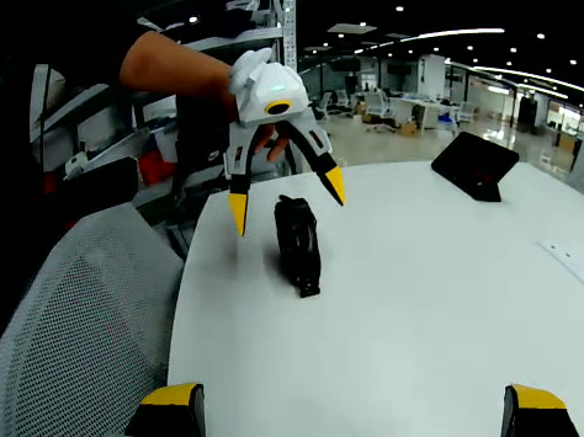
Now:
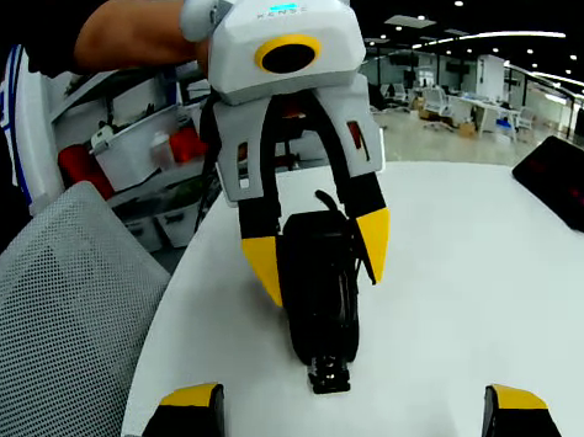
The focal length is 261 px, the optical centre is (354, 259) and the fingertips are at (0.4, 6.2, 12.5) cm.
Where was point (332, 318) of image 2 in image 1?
[305, 251]
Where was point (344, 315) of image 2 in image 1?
[311, 249]
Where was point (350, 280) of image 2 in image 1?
[313, 228]
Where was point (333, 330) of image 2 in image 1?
[306, 260]
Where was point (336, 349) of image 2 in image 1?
[309, 272]
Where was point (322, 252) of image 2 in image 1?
[297, 215]
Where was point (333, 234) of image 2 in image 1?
[302, 206]
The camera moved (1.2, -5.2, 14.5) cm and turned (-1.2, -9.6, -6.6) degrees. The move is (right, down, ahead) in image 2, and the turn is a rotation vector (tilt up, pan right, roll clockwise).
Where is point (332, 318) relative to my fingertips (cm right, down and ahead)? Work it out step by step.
Same point in image 1: (305, 251)
Lens distortion: small
Corrected for the turn = (305, 251) rotated by (1.2, 9.6, 6.6) degrees = (351, 243)
Parallax in y = 243 - 318 = -75 px
Pixels from centre = 243 - 259 = -16 px
Depth = (focal length × move down - pixels from centre × move ahead) / parallax = (261 × (-5.2) - (-16) × 14.5) / (-75) = (-1357.2 - (-232)) / (-75) = -1125.2 / (-75) = 15.0 cm
Right of the camera = (x - centre x) × depth / focal length = (332 - 354) × 15.0 / 261 = -1.3 cm
Down from the camera = (y - centre y) × depth / focal length = (318 - 259) × 15.0 / 261 = 3.4 cm
From the fingertips = (right, down, depth) - fingertips = (-1.3, 3.4, 15.0) - (0.4, 6.2, 12.5) = (-1.7, -2.8, 2.5) cm
Would the fingertips close on that exact spot? no
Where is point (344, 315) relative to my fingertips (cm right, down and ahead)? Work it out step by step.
Same point in image 1: (311, 249)
Lens distortion: small
Corrected for the turn = (311, 249) rotated by (1.2, 9.6, 6.6) degrees = (357, 241)
Parallax in y = 241 - 315 = -74 px
Pixels from centre = 241 - 259 = -18 px
Depth = (focal length × move down - pixels from centre × move ahead) / parallax = (261 × (-5.2) - (-18) × 14.5) / (-74) = (-1357.2 - (-261)) / (-74) = -1096.2 / (-74) = 14.8 cm
Right of the camera = (x - centre x) × depth / focal length = (344 - 354) × 14.8 / 261 = -0.6 cm
Down from the camera = (y - centre y) × depth / focal length = (315 - 259) × 14.8 / 261 = 3.2 cm
From the fingertips = (right, down, depth) - fingertips = (-0.6, 3.2, 14.8) - (0.4, 6.2, 12.5) = (-1.0, -3.0, 2.3) cm
Would the fingertips close on that exact spot? no
